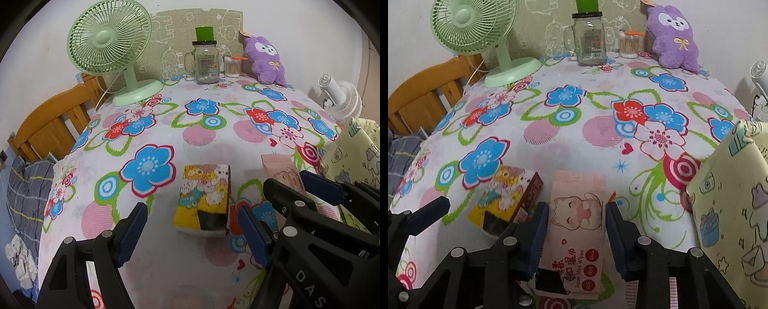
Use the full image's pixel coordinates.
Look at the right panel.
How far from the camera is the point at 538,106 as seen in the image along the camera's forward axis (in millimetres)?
295

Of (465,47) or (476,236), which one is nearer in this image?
(476,236)

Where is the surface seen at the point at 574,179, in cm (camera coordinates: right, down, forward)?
(-0.3, 1.9, 12.9)

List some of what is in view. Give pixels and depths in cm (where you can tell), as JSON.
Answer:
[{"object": "flowered tablecloth", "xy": [578, 125], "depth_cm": 24.5}, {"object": "pale yellow gift bag", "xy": [751, 204]}, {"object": "yellow tissue pack", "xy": [507, 198], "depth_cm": 15.0}]

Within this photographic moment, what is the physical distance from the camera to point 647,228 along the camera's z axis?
0.140m

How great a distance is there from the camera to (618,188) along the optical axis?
0.564 ft

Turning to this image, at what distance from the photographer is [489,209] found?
143 mm

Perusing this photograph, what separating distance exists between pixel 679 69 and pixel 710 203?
0.408 meters

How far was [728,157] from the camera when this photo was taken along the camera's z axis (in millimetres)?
83

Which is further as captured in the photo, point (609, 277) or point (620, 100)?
point (620, 100)

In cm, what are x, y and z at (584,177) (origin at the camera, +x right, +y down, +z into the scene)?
(0.5, 1.7, 13.0)

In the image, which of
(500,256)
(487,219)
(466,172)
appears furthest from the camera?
(466,172)

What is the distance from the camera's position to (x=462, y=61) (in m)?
0.461

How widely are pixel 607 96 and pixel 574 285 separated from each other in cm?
27.6

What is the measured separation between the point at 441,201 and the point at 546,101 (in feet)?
0.772

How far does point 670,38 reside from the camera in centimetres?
33.2

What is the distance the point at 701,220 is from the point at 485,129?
32.0 cm

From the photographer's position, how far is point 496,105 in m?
0.328
